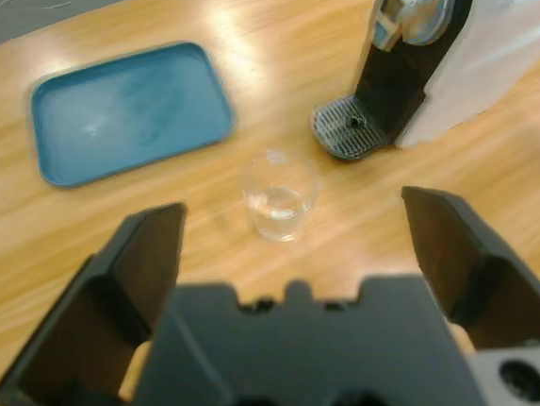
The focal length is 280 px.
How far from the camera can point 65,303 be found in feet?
0.213

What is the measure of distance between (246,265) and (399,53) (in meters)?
0.264

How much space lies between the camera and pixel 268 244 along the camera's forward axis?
1.054ft

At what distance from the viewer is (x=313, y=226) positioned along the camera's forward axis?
330mm

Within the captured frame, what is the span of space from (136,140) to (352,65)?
1.051ft

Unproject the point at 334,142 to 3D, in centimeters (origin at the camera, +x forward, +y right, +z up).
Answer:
(34.5, 7.9, 7.4)

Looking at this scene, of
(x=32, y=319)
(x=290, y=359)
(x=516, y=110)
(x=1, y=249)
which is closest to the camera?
(x=290, y=359)

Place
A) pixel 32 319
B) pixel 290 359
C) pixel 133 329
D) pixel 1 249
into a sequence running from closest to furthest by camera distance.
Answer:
pixel 290 359 < pixel 133 329 < pixel 32 319 < pixel 1 249

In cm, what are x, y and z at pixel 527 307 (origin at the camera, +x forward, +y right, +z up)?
(5.8, 5.9, -2.4)

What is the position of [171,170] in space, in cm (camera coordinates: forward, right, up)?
(35.5, -12.1, 3.9)

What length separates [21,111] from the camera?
38.3 cm

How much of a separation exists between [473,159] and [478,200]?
6.1cm

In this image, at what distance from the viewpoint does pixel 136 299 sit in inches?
3.21

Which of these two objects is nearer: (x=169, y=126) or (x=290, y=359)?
(x=290, y=359)

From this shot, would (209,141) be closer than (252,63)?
Yes

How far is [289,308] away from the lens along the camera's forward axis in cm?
5.2

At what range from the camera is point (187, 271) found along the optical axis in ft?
1.017

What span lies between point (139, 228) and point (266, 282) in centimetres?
23.3

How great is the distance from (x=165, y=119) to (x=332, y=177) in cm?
22.8

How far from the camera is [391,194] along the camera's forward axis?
1.134 feet

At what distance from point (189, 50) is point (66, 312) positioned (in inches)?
17.16

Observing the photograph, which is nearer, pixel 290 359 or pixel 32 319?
pixel 290 359

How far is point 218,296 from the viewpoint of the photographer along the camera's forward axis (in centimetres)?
5.5
